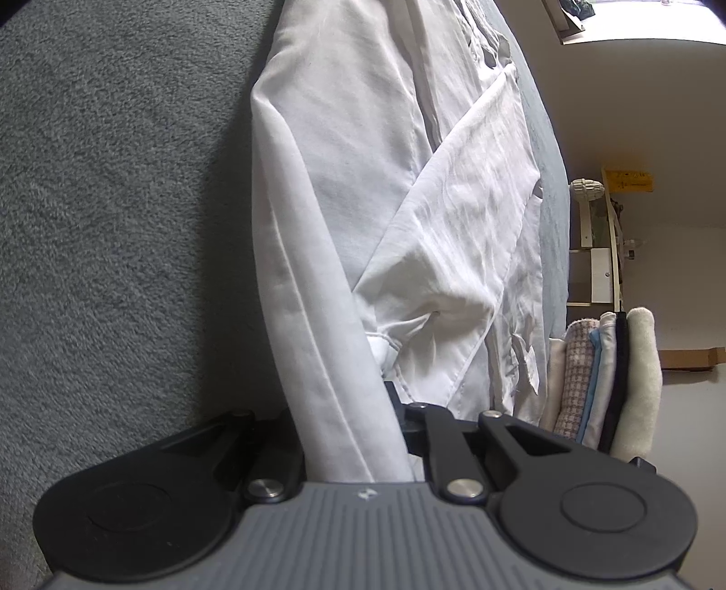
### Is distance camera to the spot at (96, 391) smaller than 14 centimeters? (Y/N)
Y

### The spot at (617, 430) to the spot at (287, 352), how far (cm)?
58.3 centimeters

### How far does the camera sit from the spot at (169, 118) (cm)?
Its depth is about 8.2 centimeters.

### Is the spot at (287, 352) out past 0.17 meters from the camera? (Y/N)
N

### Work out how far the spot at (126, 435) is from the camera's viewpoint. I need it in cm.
Somewhere near 8.0 centimeters.

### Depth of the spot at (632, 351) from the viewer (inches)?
It's roughly 16.9 inches from the lens.

